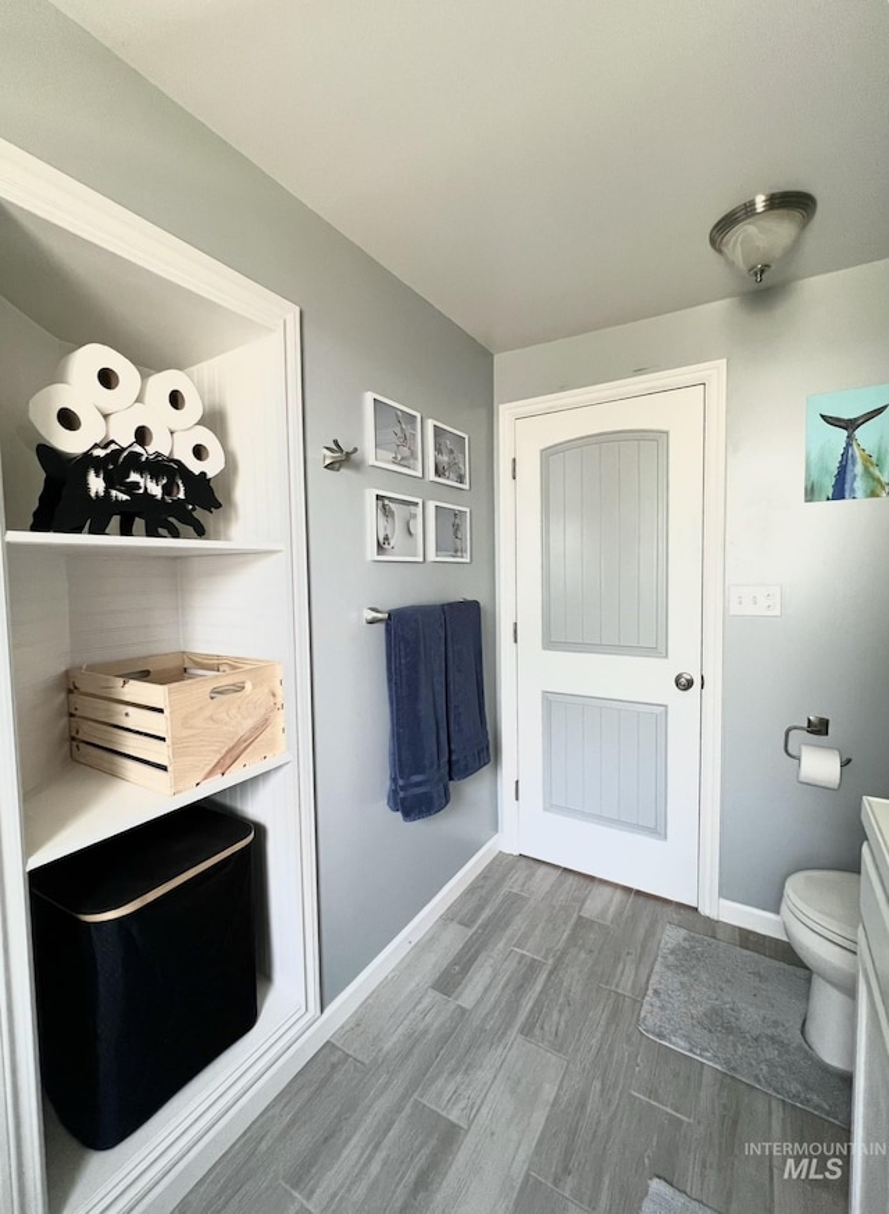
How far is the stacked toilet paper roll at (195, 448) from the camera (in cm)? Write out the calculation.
Edges: (171, 452), (224, 452)
Physical size: about 12.7 cm
Apparent size = 224 - 171 = 53 px
Focal length: about 500 px
Depth = focal length * physical size / apparent size = 500 * 12.7 / 53 = 119.8 cm
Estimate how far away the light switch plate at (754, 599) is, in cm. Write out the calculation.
Edges: (727, 601), (781, 601)
Physical size: about 19.3 cm
Apparent size = 781 - 727 = 54 px
Depth = focal length * physical size / apparent size = 500 * 19.3 / 54 = 178.7 cm
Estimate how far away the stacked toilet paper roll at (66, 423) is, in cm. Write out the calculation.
Edges: (40, 390), (92, 448)
Physical size: about 14.6 cm
Apparent size = sqrt((92 - 40)^2 + (448 - 390)^2) = 78 px
Depth = focal length * physical size / apparent size = 500 * 14.6 / 78 = 93.6 cm
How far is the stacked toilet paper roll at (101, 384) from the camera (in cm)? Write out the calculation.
Edges: (72, 352), (134, 403)
Physical size: about 15.9 cm
Apparent size = sqrt((134 - 72)^2 + (403 - 352)^2) = 80 px
Depth = focal length * physical size / apparent size = 500 * 15.9 / 80 = 99.4 cm
